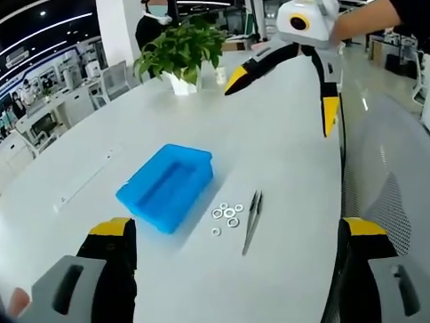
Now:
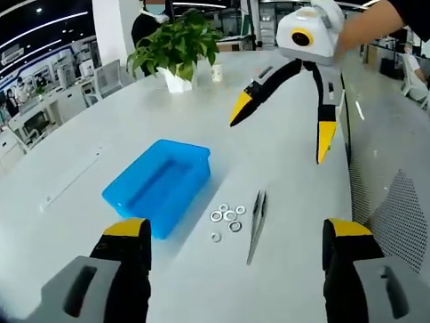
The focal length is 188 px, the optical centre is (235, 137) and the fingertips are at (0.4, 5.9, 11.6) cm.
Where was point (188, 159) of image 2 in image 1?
[193, 162]
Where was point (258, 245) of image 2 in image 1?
[253, 240]
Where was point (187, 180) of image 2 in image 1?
[191, 181]
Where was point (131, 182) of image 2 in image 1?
[142, 183]
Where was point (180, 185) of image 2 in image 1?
[186, 186]
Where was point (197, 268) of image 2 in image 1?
[199, 259]
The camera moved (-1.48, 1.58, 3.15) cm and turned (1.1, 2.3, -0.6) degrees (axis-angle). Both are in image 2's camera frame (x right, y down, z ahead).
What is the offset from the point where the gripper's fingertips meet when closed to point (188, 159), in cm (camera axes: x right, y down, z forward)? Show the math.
In image 1: (193, 162)
Lens distortion: small
Corrected for the turn = (193, 162) rotated by (-1.1, -2.3, 0.6) degrees = (185, 165)
Parallax in y = 165 - 159 = 6 px, too small to triangulate
Depth ≈ 34.5 cm
Right of the camera ≈ -8.8 cm
Down from the camera ≈ 4.2 cm
Offset = (right, down, depth) - fingertips = (-8.8, 4.2, 34.5) - (0.4, 5.9, 11.6) = (-9.2, -1.7, 22.9) cm
Between the fingers? no
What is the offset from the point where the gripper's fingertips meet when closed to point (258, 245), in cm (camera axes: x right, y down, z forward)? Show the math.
In image 1: (253, 240)
Lens distortion: noticeable, but triangulation still works here
Corrected for the turn = (253, 240) rotated by (-1.1, -2.3, 0.6) degrees = (244, 245)
Parallax in x = 244 - 258 = -14 px
Pixels from centre = 244 - 235 = 9 px
Depth = (focal length × move right - pixels from centre × move ahead) / parallax = (188 × (-1.48) - 9 × 3.15) / (-14) = (-278.24 - 28.35) / (-14) = -306.59 / (-14) = 21.9 cm
Right of the camera ≈ 3.1 cm
Down from the camera ≈ 14.4 cm
Offset = (right, down, depth) - fingertips = (3.1, 14.4, 21.9) - (0.4, 5.9, 11.6) = (2.7, 8.5, 10.3) cm
Between the fingers? no
